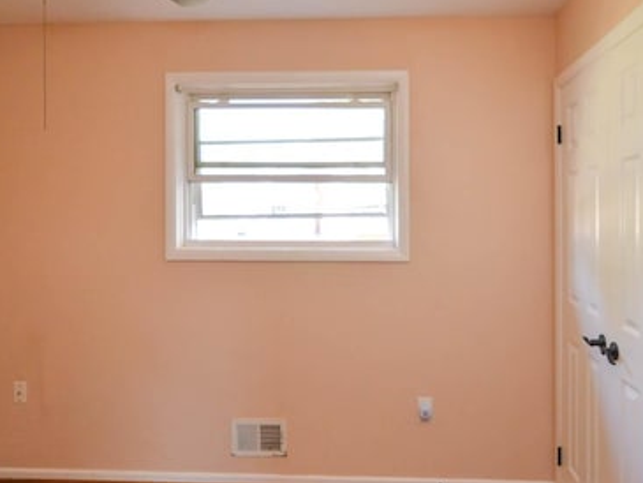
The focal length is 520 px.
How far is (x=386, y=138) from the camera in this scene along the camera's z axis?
9.08ft

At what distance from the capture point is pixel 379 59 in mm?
2693

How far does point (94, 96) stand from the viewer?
270cm

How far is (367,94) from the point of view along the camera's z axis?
2.75 m

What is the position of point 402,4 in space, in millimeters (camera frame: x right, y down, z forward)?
(383, -1137, 2507)

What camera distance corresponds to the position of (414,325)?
2.70m

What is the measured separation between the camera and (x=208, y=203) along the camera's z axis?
2.84 m

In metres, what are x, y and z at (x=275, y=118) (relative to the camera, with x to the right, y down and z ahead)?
(-0.25, -0.66, 2.79)

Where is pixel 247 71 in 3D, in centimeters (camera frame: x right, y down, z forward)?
(-39, -89, 270)

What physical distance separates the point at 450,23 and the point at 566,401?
1.94 meters

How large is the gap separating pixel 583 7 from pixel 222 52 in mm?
1699

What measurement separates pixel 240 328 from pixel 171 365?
1.37ft

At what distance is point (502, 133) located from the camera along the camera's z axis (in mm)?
2676

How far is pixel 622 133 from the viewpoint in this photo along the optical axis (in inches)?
74.9

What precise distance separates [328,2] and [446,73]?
0.70 m

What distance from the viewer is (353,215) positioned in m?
2.82

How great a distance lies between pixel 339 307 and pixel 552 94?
1514 mm

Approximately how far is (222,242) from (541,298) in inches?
66.0
